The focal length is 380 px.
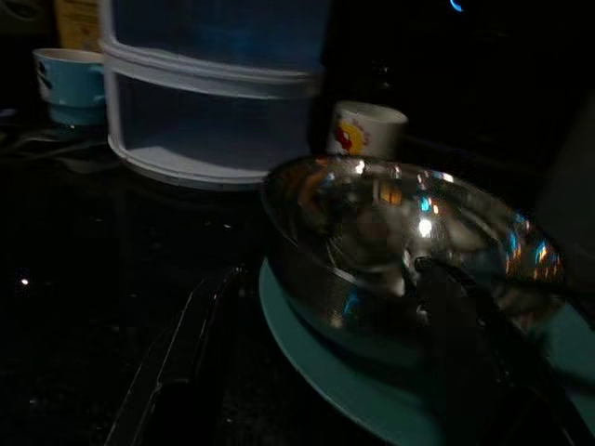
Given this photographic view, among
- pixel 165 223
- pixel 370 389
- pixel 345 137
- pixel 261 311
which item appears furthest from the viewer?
pixel 345 137

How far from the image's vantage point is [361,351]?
173 millimetres

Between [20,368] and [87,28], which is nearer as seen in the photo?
[20,368]

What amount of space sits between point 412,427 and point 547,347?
0.107 m

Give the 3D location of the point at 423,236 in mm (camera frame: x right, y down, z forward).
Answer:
(81, 13, 241)

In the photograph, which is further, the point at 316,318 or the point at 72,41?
the point at 72,41

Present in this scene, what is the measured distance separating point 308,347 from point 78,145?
14.60 inches

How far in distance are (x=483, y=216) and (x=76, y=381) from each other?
0.776ft

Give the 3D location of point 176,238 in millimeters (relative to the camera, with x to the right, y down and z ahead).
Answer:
(-94, 18, 291)

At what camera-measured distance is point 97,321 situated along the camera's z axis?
202mm

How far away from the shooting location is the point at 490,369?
0.228 feet

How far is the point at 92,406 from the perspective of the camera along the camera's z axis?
0.159m

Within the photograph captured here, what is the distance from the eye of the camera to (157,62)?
338 millimetres

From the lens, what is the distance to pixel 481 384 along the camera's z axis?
0.234 ft

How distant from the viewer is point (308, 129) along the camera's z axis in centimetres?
50.4

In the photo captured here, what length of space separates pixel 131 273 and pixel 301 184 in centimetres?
12.5

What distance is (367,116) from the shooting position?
45.6 centimetres

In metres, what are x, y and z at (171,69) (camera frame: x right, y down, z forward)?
(-0.114, -0.132, 0.340)

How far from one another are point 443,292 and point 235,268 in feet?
0.172

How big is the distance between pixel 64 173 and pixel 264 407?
30.1 cm

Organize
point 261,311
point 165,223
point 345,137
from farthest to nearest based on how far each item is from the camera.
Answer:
1. point 345,137
2. point 165,223
3. point 261,311

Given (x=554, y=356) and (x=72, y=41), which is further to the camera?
(x=72, y=41)

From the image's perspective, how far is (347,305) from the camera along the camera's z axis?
158mm
